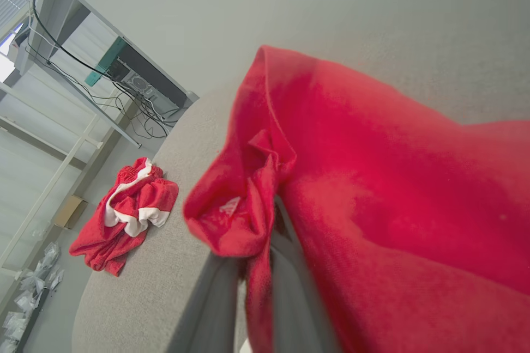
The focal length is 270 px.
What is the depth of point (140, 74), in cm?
148.6
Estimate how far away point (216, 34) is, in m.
0.71
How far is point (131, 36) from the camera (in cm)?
83.8
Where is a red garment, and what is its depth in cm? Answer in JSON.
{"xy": [138, 202], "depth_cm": 30.7}
